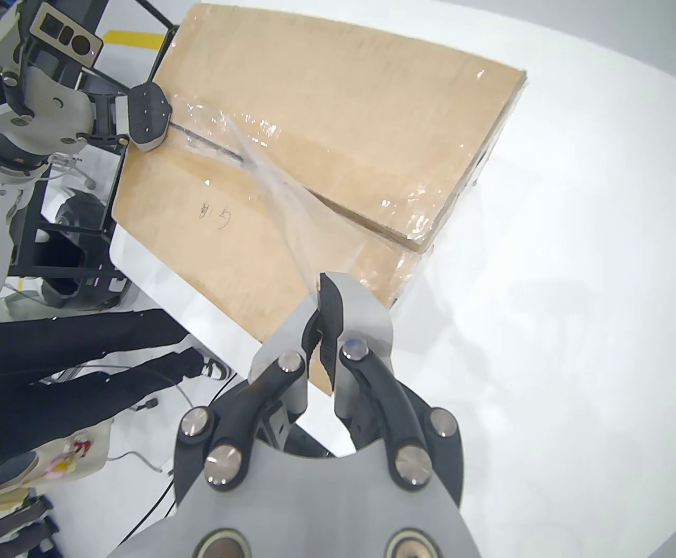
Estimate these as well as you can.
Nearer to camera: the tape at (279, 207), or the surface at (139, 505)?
The tape at (279, 207) is closer.

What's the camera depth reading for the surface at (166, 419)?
It's 112 centimetres away.

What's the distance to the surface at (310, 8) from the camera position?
I'd estimate 36 centimetres.

